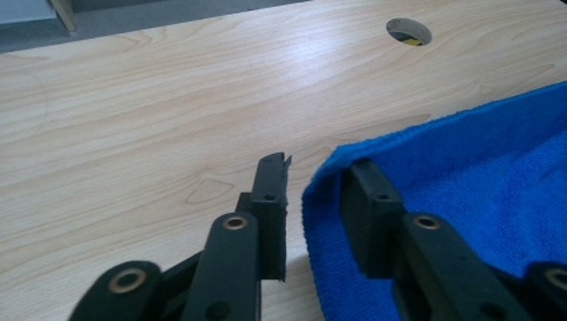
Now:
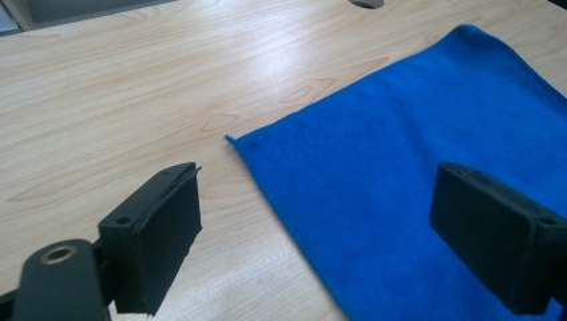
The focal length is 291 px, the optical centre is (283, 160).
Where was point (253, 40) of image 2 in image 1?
[268, 79]
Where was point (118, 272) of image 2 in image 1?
on the gripper
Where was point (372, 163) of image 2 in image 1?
hidden
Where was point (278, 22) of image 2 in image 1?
[302, 56]
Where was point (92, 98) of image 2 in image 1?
[66, 144]
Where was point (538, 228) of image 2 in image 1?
on the gripper
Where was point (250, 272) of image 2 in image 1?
out of view
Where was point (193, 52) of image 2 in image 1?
[194, 91]
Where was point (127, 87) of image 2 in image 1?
[109, 132]
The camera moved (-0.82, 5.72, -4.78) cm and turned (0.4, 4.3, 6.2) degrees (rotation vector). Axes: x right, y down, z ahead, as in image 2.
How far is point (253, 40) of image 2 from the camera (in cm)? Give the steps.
Match in image 1: (268, 79)
Lens distortion: small
Without the rotation = (268, 79) rotated by (-0.4, -4.3, -6.2) degrees = (237, 84)
Disparity in y = 84 − 40 = 44 px
Pixels from centre = 84 − 160 = -76 px
Depth = (focal length × move down − pixels from centre × move ahead) ÷ disparity = (291 × 5.72 − (-76) × (-4.78)) ÷ 44 = (1664.52 − 363.28) ÷ 44 = 1301.24 ÷ 44 = 29.6 cm
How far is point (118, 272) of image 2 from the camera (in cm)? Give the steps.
Match in image 1: it moves with the camera, so can't triangulate
Estimated depth ≈ 6.2 cm
